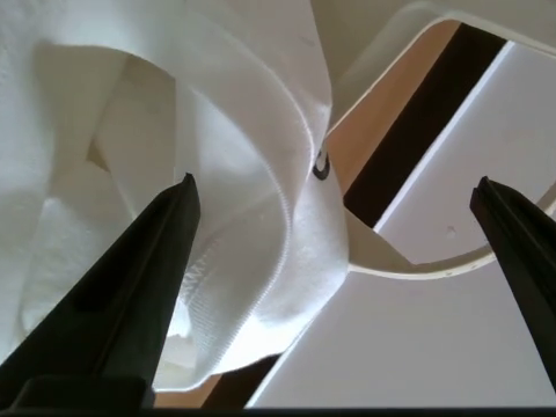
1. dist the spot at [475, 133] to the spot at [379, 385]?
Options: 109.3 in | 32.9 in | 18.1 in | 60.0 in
18.1 in
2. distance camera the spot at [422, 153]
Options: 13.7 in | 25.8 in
25.8 in
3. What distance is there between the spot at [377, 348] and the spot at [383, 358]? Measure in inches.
0.8 in.
